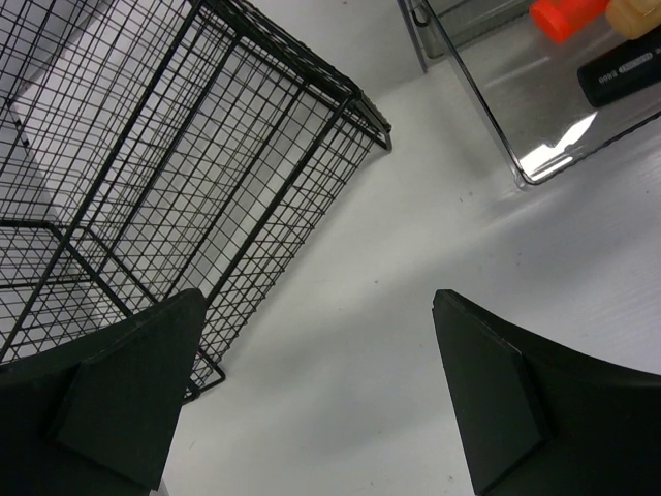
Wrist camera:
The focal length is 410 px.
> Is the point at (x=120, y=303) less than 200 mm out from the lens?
nope
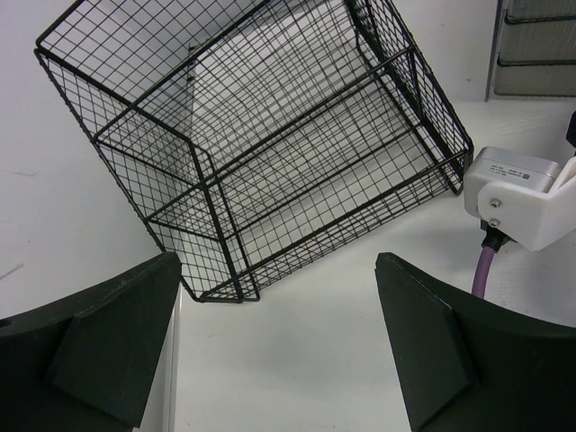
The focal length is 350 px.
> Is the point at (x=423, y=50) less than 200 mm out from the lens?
nope
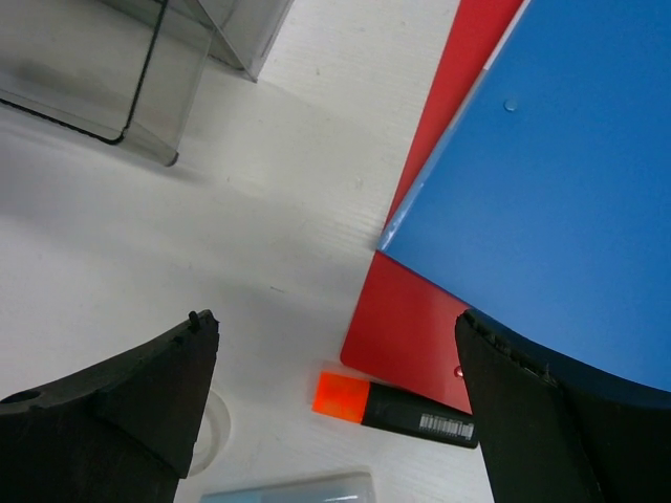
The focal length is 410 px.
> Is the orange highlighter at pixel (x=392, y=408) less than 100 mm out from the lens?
nope
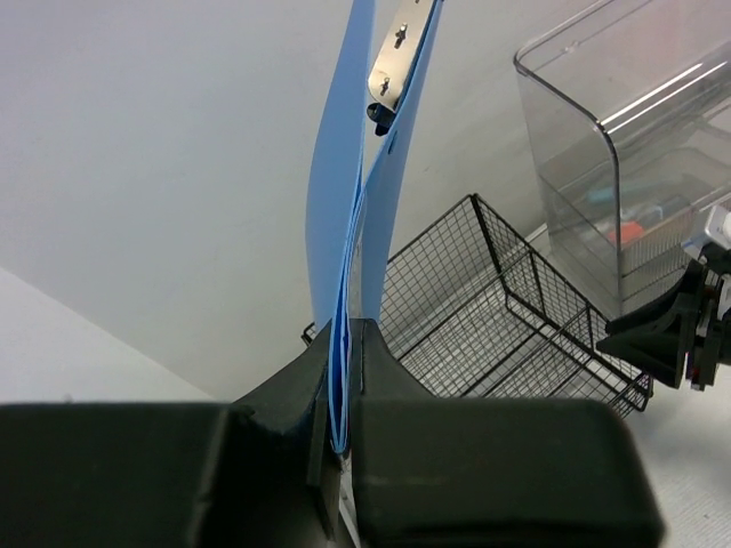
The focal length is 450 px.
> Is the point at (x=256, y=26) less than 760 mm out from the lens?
yep
